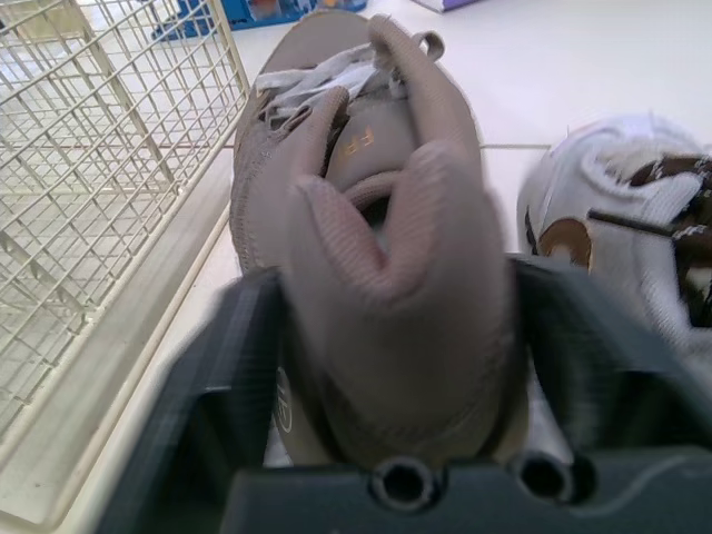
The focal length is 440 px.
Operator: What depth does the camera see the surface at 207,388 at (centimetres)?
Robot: roughly 6.3 cm
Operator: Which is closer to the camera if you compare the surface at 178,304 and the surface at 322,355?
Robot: the surface at 322,355
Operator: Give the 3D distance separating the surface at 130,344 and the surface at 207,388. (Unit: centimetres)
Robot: roughly 14.8 cm
